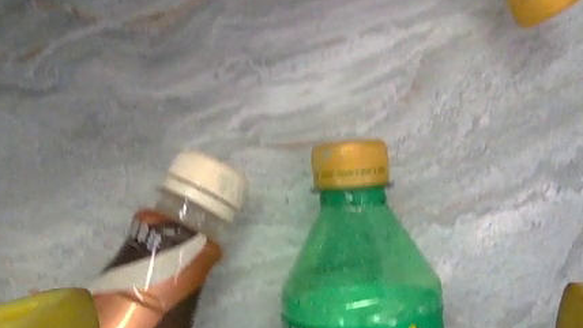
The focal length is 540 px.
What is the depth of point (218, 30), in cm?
23.6
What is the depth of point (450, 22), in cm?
25.8
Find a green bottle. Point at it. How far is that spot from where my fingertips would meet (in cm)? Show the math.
Where the fingertips would meet: at (324, 316), depth ≈ 9.3 cm
Green bottle: at (363, 319), depth ≈ 17.7 cm
Forward = object depth − fingertip depth = 17.7 − 9.3 = 8.4 cm
Right of the fingertips ≈ 1.4 cm
Down from the fingertips ≈ 3.3 cm
Straight-line distance = √(forward² + right² + down²) = √(8.4² + 1.4² + 3.3²) = 9.1 cm
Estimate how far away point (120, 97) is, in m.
0.23
